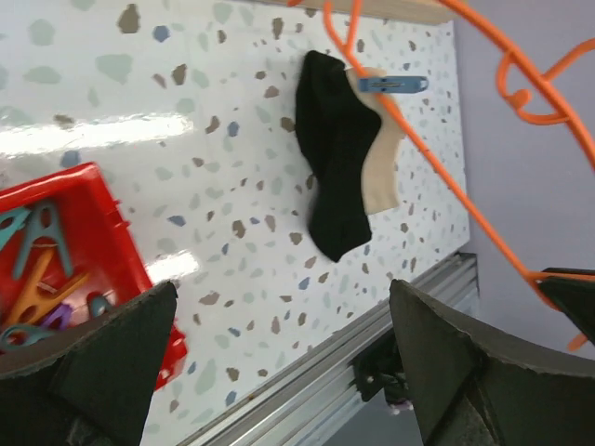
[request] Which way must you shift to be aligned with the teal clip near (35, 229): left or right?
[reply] Confirmed: left.
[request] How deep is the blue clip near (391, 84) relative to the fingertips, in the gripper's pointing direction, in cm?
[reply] Close to 19.8 centimetres.
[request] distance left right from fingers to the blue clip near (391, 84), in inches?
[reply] 3.2 inches right or so.
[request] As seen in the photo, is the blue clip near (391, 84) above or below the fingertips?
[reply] The blue clip near (391, 84) appears above the fingertips in the photo.
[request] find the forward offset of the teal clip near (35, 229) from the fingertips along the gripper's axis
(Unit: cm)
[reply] 7.9 centimetres more.
